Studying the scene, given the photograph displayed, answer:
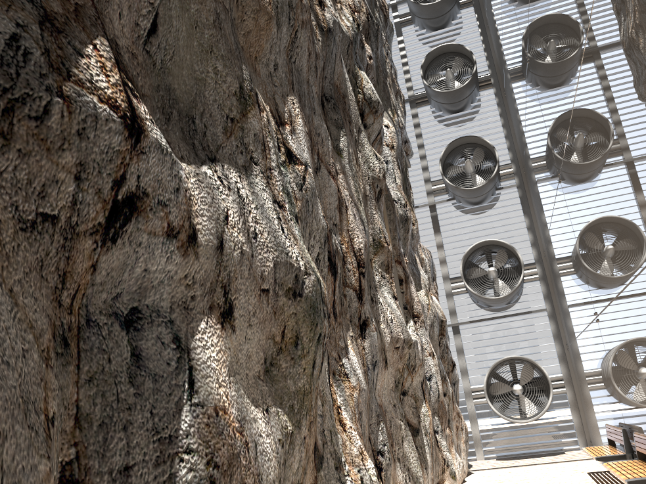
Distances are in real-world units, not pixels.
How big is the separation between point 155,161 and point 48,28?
63cm

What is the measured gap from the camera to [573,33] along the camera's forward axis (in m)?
6.96

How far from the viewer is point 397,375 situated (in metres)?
7.05

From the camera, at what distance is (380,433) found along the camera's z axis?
19.4 feet

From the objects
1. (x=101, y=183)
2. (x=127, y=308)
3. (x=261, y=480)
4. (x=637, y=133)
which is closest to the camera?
(x=101, y=183)

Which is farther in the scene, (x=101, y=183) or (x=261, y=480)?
(x=261, y=480)

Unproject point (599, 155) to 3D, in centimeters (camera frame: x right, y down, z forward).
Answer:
(331, -104, 699)

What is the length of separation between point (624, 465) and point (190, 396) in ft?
22.7

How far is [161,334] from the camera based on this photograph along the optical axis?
2.50 metres

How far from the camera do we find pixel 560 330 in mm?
15404

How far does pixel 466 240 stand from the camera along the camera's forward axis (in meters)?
17.0

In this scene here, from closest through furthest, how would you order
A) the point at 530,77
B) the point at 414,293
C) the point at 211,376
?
the point at 211,376 → the point at 414,293 → the point at 530,77

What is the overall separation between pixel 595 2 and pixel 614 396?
21.6ft

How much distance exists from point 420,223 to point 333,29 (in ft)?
36.2

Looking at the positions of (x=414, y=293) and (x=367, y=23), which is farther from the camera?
(x=367, y=23)

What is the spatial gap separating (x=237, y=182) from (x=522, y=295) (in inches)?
549

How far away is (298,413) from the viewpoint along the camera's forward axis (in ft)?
11.4

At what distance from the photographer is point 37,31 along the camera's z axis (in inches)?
80.5

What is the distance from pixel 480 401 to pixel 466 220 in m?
5.06

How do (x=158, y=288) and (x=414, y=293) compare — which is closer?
(x=158, y=288)

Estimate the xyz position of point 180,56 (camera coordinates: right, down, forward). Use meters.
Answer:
(-0.81, -1.05, 3.29)

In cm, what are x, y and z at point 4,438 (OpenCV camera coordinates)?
(-74, 46, 136)

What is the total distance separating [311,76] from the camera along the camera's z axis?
5.91 meters
